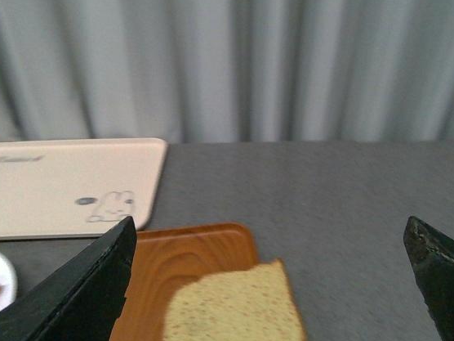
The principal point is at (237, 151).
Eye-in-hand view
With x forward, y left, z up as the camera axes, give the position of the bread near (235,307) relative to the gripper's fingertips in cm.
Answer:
(25.1, 1.0, -14.7)
